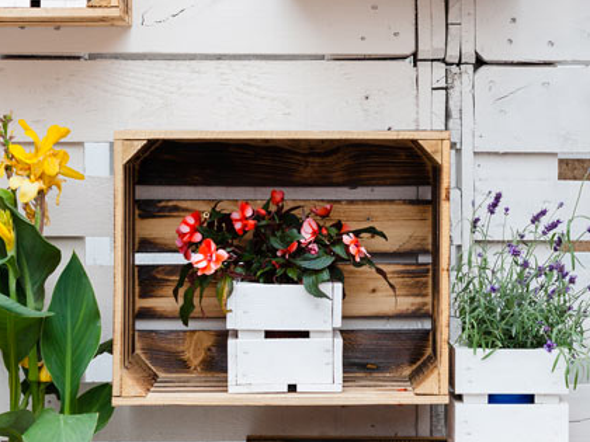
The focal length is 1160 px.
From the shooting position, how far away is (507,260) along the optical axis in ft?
7.57

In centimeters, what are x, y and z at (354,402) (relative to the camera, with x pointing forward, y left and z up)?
(205, -10, -32)

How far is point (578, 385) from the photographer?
2.34 m

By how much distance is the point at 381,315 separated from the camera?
2.31 metres

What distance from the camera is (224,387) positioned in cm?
215

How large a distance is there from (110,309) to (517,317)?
0.81m

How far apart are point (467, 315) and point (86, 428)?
697 millimetres

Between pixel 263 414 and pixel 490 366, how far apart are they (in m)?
0.52

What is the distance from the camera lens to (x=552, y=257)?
2284 millimetres

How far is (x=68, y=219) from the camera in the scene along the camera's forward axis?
7.68 feet

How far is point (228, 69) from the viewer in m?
2.32

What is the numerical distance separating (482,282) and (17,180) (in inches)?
33.6

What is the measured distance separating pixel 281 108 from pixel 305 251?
373 mm

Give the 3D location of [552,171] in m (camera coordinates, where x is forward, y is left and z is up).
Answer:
(2.31, -0.52, 0.10)

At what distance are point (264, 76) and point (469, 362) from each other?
70 centimetres

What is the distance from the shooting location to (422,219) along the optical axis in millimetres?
2301

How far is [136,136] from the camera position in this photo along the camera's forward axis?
2.06 m

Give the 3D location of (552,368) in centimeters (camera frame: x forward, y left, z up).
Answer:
(206, -46, -26)
